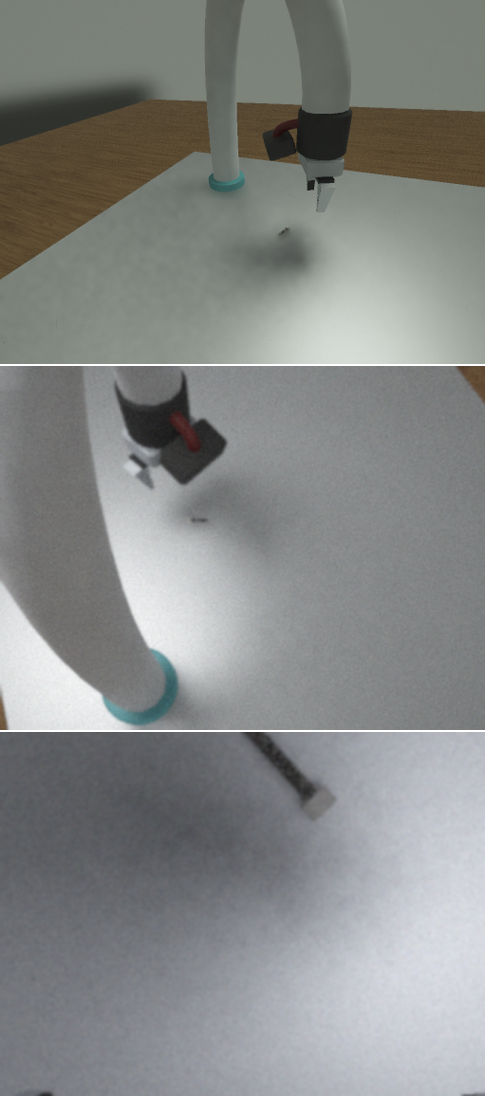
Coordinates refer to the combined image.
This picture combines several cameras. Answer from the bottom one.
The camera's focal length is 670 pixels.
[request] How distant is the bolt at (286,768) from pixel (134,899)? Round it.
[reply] approx 5 cm
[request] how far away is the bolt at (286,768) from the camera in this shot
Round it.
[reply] It's 15 cm away.
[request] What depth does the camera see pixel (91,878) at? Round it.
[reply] Around 17 cm.
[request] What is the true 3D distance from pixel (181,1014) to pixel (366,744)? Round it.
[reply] The distance is about 8 cm.
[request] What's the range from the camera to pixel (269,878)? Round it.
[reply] Roughly 16 cm from the viewpoint.
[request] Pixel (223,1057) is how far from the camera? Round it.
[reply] It's about 18 cm away.
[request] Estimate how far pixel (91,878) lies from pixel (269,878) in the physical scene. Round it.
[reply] Around 4 cm.
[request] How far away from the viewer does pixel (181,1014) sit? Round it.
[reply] Around 18 cm.
